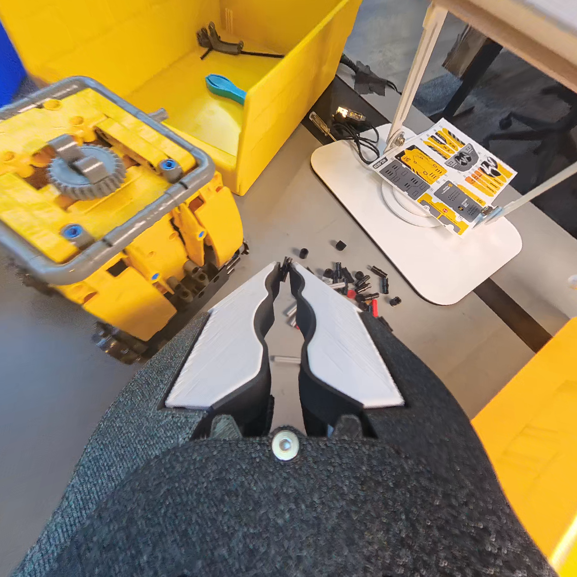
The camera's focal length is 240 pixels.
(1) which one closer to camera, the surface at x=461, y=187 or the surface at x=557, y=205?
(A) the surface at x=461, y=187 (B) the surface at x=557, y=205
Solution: A
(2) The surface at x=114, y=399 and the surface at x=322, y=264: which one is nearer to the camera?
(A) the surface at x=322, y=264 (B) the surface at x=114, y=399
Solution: B
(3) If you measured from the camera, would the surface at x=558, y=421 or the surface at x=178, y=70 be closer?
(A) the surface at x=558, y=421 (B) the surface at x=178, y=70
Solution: A
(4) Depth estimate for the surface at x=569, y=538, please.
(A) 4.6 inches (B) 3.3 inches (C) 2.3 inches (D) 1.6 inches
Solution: B
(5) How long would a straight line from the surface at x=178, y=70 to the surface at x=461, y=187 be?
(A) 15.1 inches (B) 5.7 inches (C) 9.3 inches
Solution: A
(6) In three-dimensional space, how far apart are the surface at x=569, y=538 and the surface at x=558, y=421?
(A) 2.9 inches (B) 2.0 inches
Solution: A
